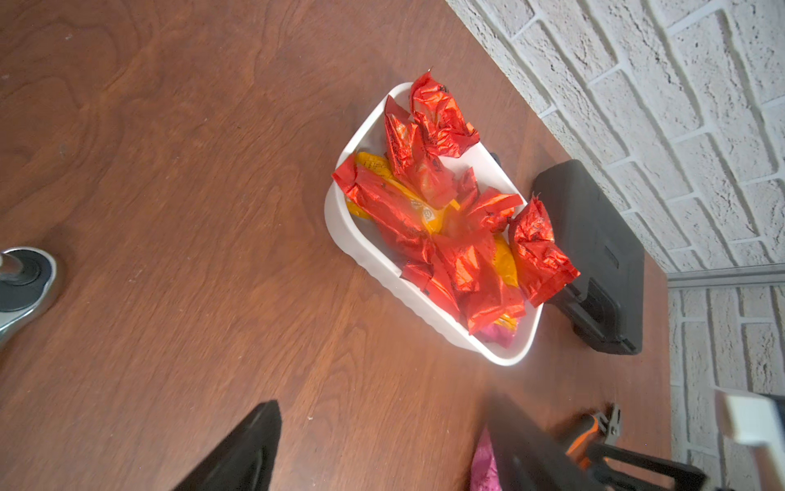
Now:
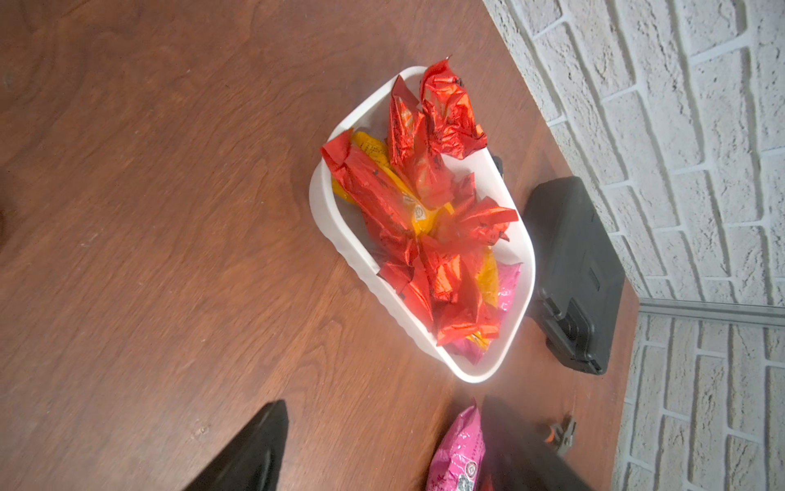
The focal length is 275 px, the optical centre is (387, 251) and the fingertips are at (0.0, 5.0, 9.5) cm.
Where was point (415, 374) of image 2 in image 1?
[443, 372]
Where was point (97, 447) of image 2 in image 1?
[156, 465]
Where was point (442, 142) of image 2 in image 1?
[438, 145]
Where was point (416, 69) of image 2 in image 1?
[404, 86]
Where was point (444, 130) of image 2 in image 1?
[438, 134]
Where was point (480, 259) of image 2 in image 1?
[493, 246]
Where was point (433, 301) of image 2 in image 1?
[457, 293]
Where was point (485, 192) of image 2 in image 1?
[486, 183]
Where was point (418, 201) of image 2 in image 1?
[425, 203]
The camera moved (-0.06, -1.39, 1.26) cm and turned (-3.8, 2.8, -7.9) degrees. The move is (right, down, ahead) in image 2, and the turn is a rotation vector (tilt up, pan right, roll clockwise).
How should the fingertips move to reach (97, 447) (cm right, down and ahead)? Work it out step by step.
Same point in image 1: (156, 465)
Lens distortion: small
With the camera's turn undone = (156, 465) rotated by (3.8, -2.8, 7.9) degrees = (117, 412)
Shift in y = 412 - 447 = -35 px
Pixels from centre = 412 - 251 = 161 px
Depth = (focal length * move down - pixels from centre * move ahead) / shift = (275 * (-1.39) - 161 * 1.26) / (-35) = (-382.25 - 202.86) / (-35) = -585.11 / (-35) = 16.7 cm
Right of the camera ≈ -17.7 cm
Down from the camera ≈ 11.2 cm
Offset = (right, down, depth) - fingertips = (-17.7, 11.2, 16.7) - (0.0, 5.0, 9.5) = (-17.7, 6.2, 7.2) cm
If I closed now, would that point be between the fingertips? no
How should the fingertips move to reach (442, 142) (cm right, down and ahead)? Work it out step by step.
Same point in image 1: (438, 145)
Lens distortion: small, but non-square pixels can throw off triangulation
Depth ≈ 23.1 cm
Right of the camera ≈ 4.7 cm
Down from the camera ≈ -8.6 cm
Offset = (right, down, depth) - fingertips = (4.7, -8.6, 23.1) - (0.0, 5.0, 9.5) = (4.7, -13.6, 13.6) cm
If I closed now, would that point be between the fingertips? no
